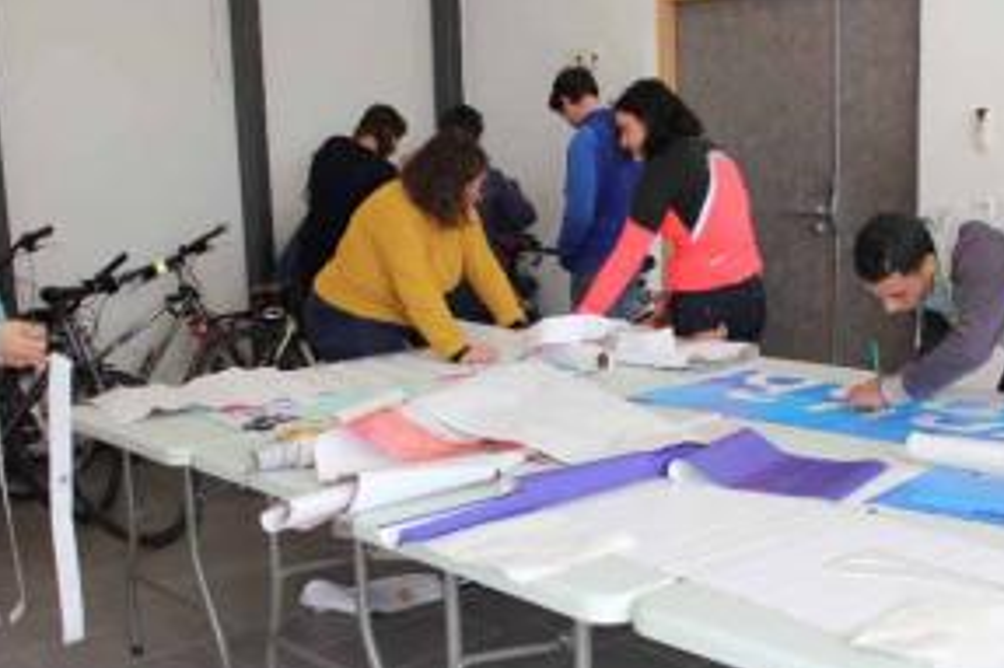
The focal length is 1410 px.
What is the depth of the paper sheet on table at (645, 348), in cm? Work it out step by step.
Endpoints: (611, 353), (689, 357)
Actual size ~ 19.7 cm
Size in the image = sqrt((689 - 611)**2 + (357 - 353)**2) = 78 px
Depth = focal length * actual size / size in the image = 1410 * 19.7 / 78 = 356.1 cm
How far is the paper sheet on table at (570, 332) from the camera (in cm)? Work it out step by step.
Endpoints: (526, 332), (626, 324)
Actual size ~ 26.1 cm
Size in the image = sqrt((626 - 526)**2 + (332 - 324)**2) = 100 px
Depth = focal length * actual size / size in the image = 1410 * 26.1 / 100 = 368.0 cm
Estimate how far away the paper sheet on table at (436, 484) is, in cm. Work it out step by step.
Endpoints: (350, 497), (525, 455)
Actual size ~ 30.6 cm
Size in the image = sqrt((525 - 350)**2 + (497 - 455)**2) = 180 px
Depth = focal length * actual size / size in the image = 1410 * 30.6 / 180 = 239.7 cm
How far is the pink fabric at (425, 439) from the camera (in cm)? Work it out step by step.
Endpoints: (344, 424), (509, 446)
Actual size ~ 30.8 cm
Size in the image = sqrt((509 - 344)**2 + (446 - 424)**2) = 166 px
Depth = focal length * actual size / size in the image = 1410 * 30.8 / 166 = 261.6 cm
